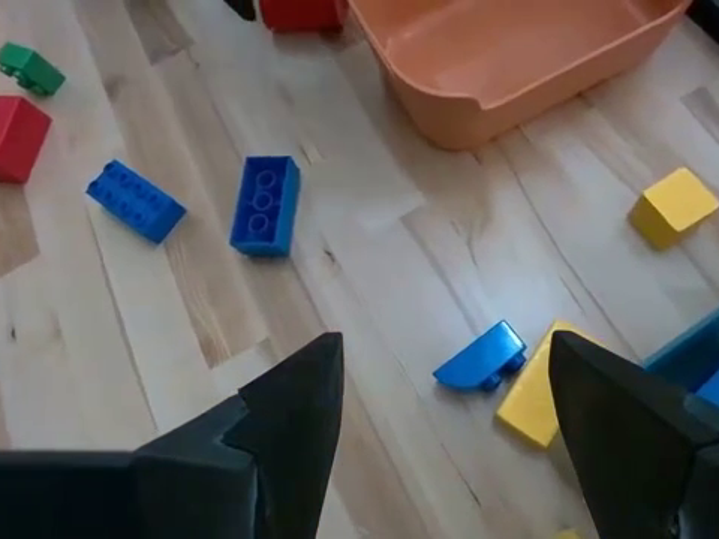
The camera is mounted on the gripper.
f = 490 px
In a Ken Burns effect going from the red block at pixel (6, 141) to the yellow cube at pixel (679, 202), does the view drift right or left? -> Right
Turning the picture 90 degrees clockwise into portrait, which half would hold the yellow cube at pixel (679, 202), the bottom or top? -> Bottom
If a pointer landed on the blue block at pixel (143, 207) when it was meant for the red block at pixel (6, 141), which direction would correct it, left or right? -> Left
